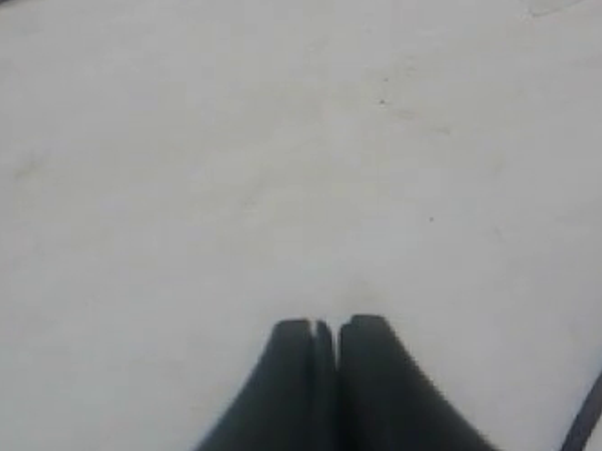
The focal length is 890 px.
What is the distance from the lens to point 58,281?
40.0 centimetres

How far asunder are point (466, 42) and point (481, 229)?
0.111 m

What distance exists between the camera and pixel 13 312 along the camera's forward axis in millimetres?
394

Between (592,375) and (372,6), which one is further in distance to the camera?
(372,6)

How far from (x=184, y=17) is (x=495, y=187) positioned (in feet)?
0.647

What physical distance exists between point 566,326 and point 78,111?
10.16 inches

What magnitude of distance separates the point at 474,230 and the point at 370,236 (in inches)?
1.77

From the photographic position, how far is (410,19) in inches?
18.03

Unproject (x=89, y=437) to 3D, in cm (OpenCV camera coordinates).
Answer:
(-8.3, 8.3, 35.9)

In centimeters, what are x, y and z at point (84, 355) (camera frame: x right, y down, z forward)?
(-9.0, 5.4, 37.9)

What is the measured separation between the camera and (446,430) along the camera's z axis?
0.283 ft

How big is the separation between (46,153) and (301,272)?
147 millimetres

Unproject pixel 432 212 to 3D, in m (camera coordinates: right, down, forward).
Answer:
(0.058, -0.006, 0.393)

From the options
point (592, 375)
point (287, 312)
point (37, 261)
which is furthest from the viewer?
point (37, 261)

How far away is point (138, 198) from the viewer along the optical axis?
1.373 ft

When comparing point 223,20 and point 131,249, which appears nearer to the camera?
point 131,249

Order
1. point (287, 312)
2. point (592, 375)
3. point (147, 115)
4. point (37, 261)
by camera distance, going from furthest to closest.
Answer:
point (147, 115) → point (37, 261) → point (287, 312) → point (592, 375)

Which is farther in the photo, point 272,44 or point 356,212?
point 272,44

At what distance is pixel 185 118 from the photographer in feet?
1.447

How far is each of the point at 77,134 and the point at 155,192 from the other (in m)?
0.058

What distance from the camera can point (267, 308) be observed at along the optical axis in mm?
379

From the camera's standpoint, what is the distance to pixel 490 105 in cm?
42.0

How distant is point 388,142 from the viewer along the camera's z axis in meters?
0.417
